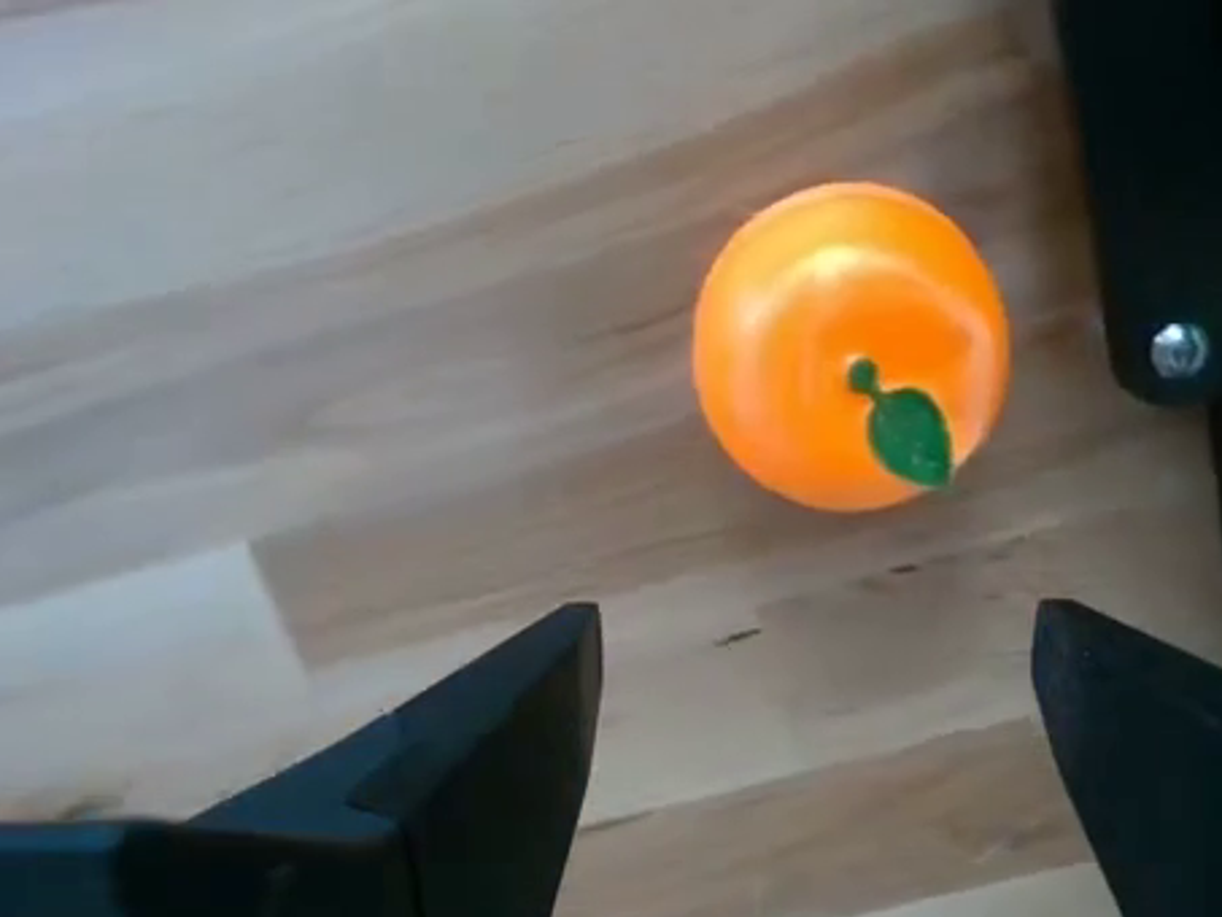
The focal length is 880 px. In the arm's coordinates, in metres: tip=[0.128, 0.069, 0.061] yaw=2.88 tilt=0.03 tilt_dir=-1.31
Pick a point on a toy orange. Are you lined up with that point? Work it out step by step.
Toy orange: at (851, 333)
Spot straight below the gripper: (802, 459)
Offset right in the image ≈ 0.005 m
Offset up in the image ≈ 0.032 m
Image right, in the arm's axes = (cos(yaw), sin(yaw)) = (cos(2.88), sin(2.88)) = (-0.966, 0.259)
Image up, in the arm's axes = (-sin(yaw), cos(yaw)) = (-0.259, -0.966)
Move = offset right × image right + offset up × image up = 0.005 × (-0.966, 0.259) + 0.032 × (-0.259, -0.966) = (-0.013, -0.030) m
Goal = tip + move = (0.128, 0.069) + (-0.013, -0.030) = (0.115, 0.039) m
Distance to move = √((-0.013)² + (-0.030)²) = 0.033 m
Lined up (within 0.02 m)? 0.033 ≥ 0.02, so no
